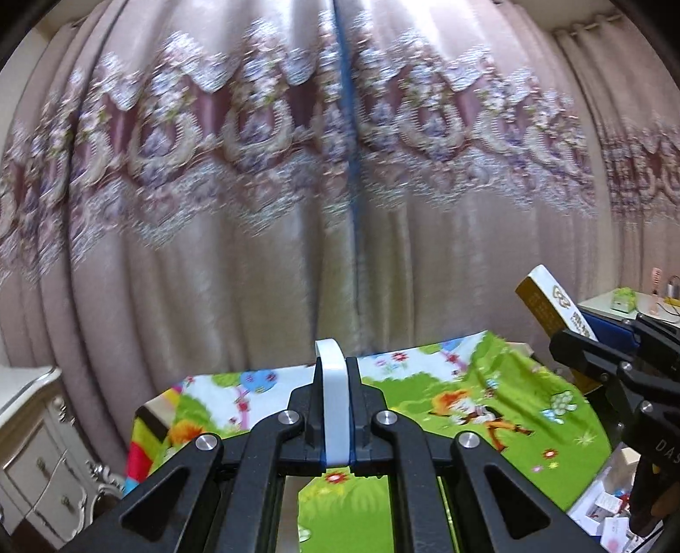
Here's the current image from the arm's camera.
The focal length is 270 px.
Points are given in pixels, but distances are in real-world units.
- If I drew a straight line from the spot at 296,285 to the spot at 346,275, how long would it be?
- 12.5 cm
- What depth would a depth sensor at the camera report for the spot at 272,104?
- 55.0 cm
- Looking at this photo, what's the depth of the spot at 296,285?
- 64.8 cm
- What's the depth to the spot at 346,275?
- 65.6 cm
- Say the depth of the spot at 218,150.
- 60.2 cm
